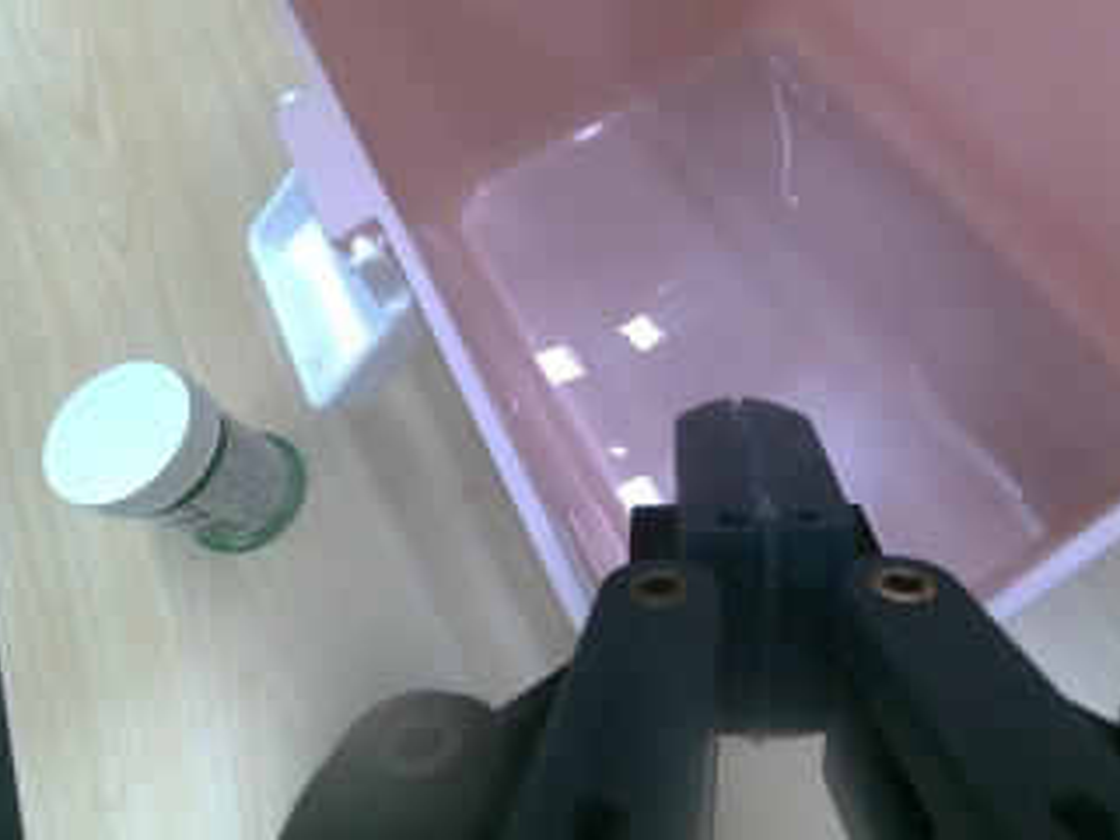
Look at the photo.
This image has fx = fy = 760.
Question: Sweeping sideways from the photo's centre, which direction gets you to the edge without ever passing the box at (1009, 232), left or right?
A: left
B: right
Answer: A

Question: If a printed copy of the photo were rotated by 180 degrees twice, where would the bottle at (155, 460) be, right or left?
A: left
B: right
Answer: A

